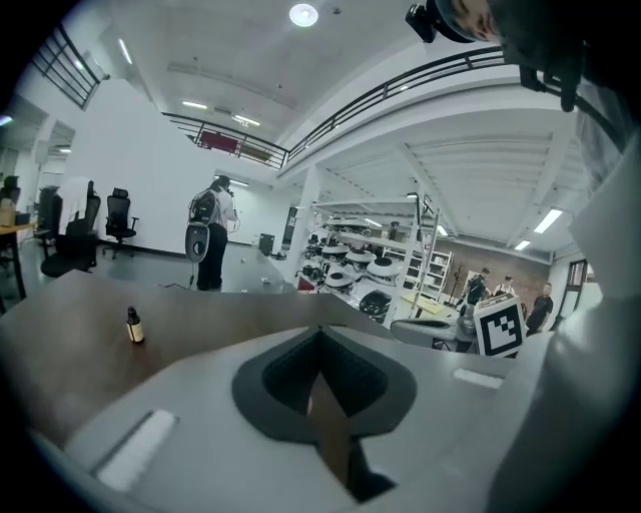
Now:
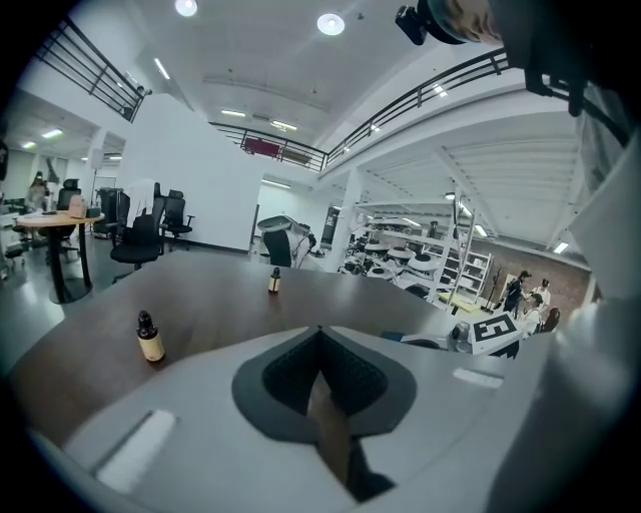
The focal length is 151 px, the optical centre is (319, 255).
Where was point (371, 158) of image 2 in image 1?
[330, 155]
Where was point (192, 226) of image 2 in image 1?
[137, 230]
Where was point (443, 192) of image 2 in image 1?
[404, 193]
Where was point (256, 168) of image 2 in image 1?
[210, 165]
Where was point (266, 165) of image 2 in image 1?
[222, 161]
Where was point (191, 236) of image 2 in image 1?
[136, 241]
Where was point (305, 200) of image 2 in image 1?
[265, 200]
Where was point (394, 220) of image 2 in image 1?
[352, 221]
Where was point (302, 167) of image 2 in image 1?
[262, 165]
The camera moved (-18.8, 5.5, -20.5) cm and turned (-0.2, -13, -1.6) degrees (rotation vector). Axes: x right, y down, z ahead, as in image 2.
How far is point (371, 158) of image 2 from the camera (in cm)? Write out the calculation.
Match in image 1: (330, 155)
Lens distortion: too large to triangulate
Estimated depth ≈ 232.4 cm
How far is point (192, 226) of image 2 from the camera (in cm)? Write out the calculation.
Match in image 1: (137, 230)
Lens distortion: too large to triangulate
Estimated depth ≈ 277.6 cm
